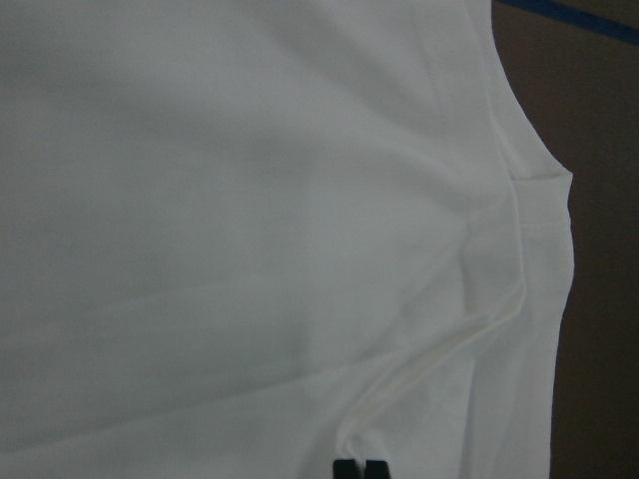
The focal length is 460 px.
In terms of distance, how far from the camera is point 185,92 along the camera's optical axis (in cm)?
17.0

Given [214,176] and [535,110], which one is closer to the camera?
[214,176]

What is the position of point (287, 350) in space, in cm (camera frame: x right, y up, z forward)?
(-1.3, -4.2, 17.3)

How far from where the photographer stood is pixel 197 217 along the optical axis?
0.17m

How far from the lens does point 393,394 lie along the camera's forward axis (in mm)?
184

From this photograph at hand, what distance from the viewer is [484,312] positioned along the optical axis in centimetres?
20.3

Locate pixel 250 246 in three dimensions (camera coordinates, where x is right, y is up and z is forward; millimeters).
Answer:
(-26, -3, 173)

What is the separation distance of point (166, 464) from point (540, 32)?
0.852 feet

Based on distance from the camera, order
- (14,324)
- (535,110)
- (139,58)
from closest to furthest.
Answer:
(14,324)
(139,58)
(535,110)

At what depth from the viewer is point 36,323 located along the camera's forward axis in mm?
149

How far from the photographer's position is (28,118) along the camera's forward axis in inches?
6.05

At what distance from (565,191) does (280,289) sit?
0.15 meters

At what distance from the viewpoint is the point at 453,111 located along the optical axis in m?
0.21

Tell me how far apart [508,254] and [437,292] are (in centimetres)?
4.1

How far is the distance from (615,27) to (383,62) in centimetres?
15.4

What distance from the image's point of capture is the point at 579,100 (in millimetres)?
241

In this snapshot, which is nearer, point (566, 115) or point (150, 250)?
point (150, 250)

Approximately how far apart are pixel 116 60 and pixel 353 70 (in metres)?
0.09

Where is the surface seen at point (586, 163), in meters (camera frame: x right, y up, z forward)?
(0.137, 0.039, 0.238)

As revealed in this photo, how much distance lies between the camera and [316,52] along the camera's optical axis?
0.618 feet

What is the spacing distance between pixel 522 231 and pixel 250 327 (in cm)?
13.2

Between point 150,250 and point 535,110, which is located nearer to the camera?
point 150,250

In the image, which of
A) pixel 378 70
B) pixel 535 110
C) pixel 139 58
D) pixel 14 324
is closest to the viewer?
pixel 14 324
